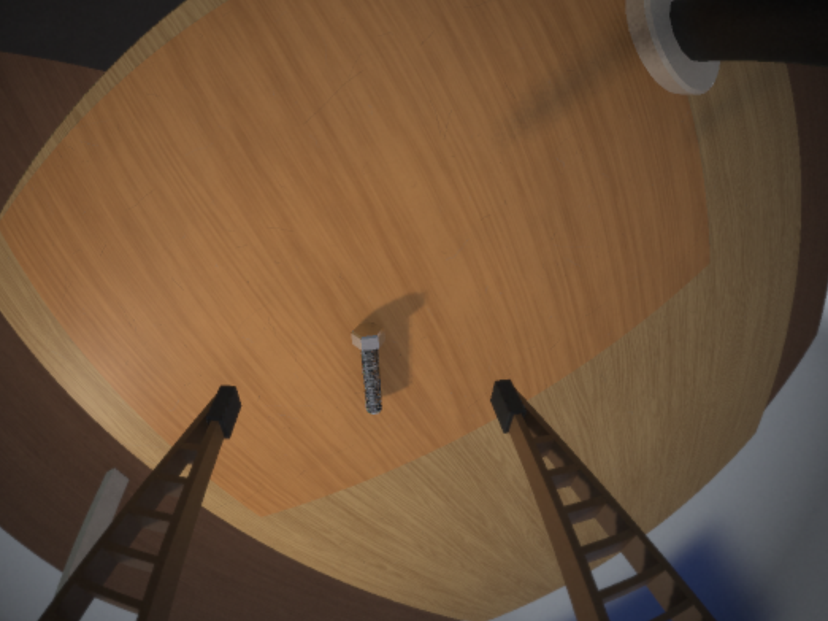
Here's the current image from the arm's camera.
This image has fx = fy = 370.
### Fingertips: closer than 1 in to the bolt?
no

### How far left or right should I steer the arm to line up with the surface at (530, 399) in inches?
4.8 right

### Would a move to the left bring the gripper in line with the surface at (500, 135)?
no

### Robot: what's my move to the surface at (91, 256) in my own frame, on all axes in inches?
6.1 left, 1.3 up, 2.5 forward

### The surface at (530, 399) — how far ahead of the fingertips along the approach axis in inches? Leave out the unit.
3.4

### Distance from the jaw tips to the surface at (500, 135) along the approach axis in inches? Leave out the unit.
3.4

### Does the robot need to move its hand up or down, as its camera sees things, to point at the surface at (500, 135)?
up

